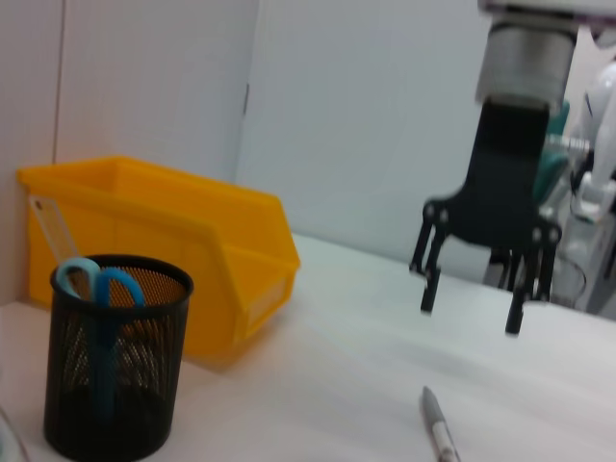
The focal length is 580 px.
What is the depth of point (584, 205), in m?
1.756
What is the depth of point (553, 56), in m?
0.392
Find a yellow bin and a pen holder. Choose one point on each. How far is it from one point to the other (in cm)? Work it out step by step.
Yellow bin: at (222, 270), depth ≈ 45.2 cm
Pen holder: at (116, 366), depth ≈ 33.6 cm
Gap across the image ≈ 6.4 cm
Depth gap = 45.2 - 33.6 = 11.6 cm
Total distance = √(gap across the image² + depth gap²) = √(6.4² + 11.6²) = 13.2 cm
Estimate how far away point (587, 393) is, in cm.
56.6
